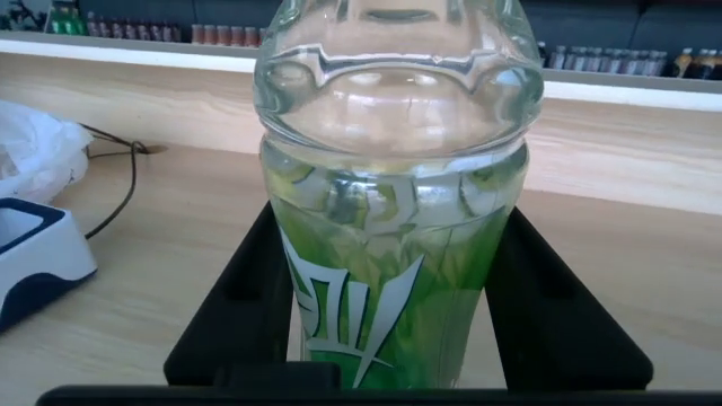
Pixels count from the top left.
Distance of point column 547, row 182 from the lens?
The estimated depth of point column 547, row 182 from the camera is 0.554 metres.
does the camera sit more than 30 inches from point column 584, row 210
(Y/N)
N
